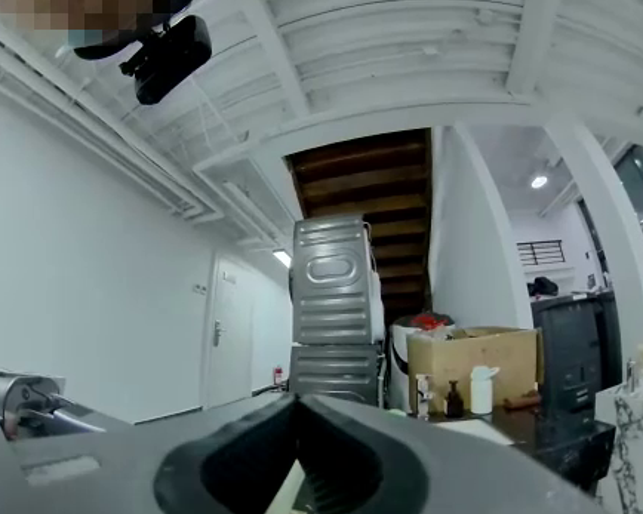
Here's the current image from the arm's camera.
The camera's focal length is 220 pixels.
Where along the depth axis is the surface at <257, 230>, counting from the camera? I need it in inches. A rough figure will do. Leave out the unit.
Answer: 117
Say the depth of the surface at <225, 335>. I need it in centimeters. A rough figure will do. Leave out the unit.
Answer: 287
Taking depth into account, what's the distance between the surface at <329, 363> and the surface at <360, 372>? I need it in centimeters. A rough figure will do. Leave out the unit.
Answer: 19
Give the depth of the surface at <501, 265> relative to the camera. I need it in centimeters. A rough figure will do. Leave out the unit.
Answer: 124
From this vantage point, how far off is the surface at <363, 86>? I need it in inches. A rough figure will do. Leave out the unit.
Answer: 63
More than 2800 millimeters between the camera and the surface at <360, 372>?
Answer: No
